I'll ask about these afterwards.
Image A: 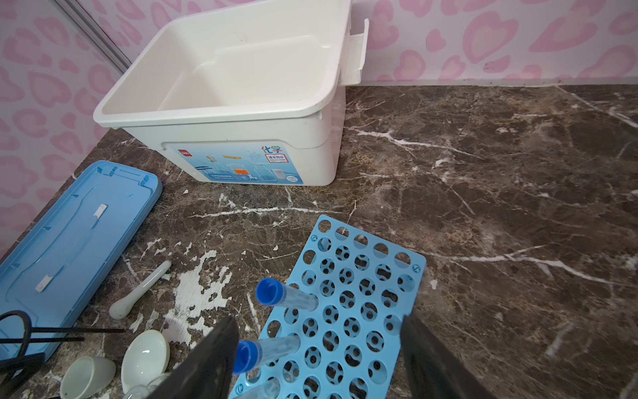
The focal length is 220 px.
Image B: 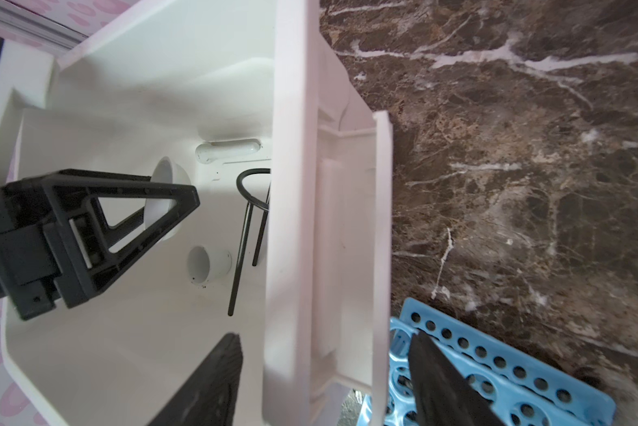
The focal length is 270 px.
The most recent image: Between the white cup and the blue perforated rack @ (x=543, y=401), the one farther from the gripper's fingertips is the white cup.
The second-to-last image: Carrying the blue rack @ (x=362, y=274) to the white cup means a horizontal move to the left in the frame.
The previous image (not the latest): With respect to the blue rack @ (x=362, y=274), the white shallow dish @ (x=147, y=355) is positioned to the left in the frame.
